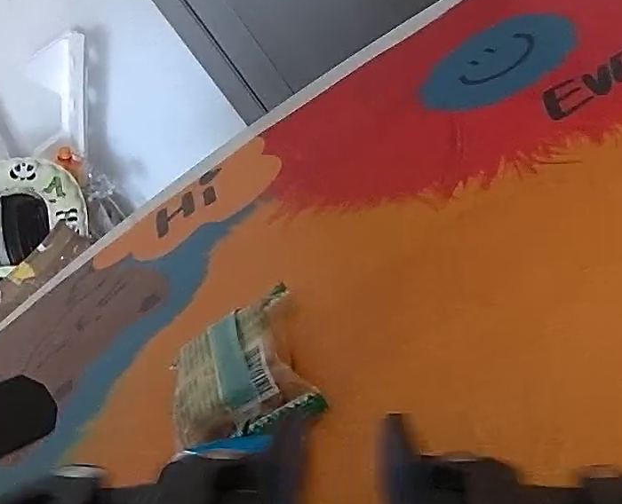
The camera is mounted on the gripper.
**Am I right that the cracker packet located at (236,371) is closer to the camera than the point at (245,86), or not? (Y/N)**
Y

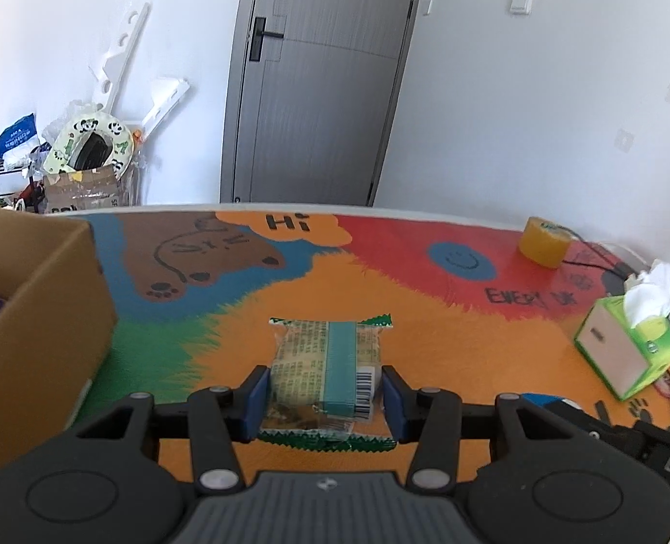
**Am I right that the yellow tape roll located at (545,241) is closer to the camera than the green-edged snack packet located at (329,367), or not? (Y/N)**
N

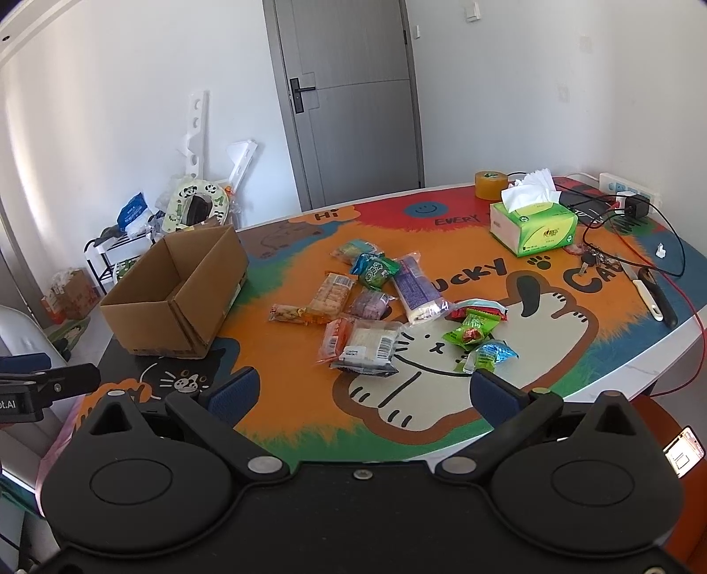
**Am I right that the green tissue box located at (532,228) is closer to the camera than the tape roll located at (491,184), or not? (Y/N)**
Y

